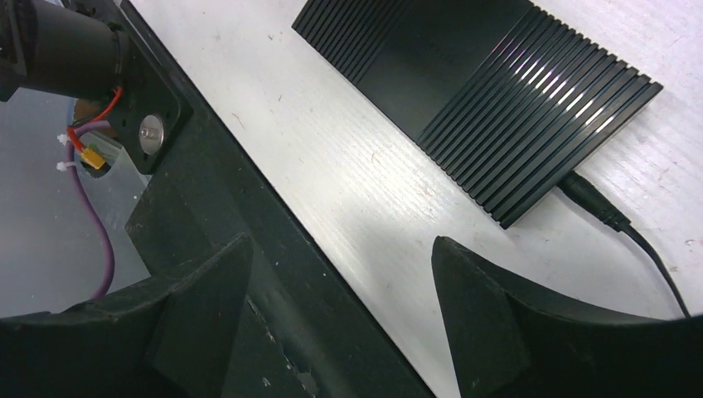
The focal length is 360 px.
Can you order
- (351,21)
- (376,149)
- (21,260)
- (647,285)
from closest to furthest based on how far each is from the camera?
(647,285), (351,21), (376,149), (21,260)

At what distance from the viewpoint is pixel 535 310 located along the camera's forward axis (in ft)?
0.235

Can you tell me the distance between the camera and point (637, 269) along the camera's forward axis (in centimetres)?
13.4

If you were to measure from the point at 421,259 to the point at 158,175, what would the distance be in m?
0.213

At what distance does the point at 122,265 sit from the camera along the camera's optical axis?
304 millimetres

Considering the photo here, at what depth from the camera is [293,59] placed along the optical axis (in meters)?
0.212

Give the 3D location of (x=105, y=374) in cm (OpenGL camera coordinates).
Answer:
(-4.1, -2.9, -6.0)

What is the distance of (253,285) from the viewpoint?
229 millimetres

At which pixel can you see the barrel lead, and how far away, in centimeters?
(593,200), 13.1 centimeters

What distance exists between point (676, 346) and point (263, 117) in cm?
21.5

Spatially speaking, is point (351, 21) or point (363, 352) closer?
point (351, 21)

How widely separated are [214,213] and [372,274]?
0.122 metres

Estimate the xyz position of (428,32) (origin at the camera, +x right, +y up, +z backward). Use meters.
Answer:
(0.032, 0.067, -0.145)

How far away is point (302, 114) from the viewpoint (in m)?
0.210

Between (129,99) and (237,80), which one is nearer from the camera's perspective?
(237,80)

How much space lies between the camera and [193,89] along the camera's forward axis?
0.258 metres

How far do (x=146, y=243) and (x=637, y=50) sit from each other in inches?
12.63

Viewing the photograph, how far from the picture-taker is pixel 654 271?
13.1cm
